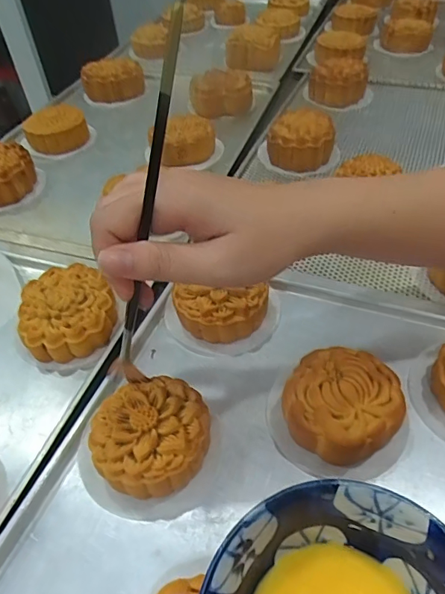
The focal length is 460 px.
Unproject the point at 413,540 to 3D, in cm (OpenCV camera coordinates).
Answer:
(7.9, 10.1, 18.2)

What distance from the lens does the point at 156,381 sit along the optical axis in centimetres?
31.0

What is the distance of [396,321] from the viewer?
37.4 cm

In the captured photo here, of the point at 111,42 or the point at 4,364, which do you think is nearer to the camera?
the point at 4,364

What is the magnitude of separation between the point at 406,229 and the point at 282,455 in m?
0.164

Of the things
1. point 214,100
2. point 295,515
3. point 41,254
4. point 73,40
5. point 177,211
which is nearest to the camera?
point 295,515

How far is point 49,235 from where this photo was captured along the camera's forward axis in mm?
474

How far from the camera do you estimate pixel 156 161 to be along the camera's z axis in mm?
207

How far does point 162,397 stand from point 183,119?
15.76 inches

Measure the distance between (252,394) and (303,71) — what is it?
0.603m

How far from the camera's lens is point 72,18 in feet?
4.520

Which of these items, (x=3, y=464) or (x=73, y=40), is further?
(x=73, y=40)

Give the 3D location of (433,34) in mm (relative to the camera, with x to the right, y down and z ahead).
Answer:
(366, -452, 804)

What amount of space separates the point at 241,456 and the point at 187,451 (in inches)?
1.77

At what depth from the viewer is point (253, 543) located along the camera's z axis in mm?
187

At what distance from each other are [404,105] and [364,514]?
625 millimetres

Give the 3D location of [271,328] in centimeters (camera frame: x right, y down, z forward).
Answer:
(4.1, 2.6, 37.6)

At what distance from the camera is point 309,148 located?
517 millimetres

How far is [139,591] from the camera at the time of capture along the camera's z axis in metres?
0.252

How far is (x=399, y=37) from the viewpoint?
76.8cm

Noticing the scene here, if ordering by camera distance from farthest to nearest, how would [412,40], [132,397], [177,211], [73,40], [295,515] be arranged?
1. [73,40]
2. [412,40]
3. [132,397]
4. [177,211]
5. [295,515]

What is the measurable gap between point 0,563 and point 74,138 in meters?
0.491

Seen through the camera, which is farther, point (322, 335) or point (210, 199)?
point (322, 335)
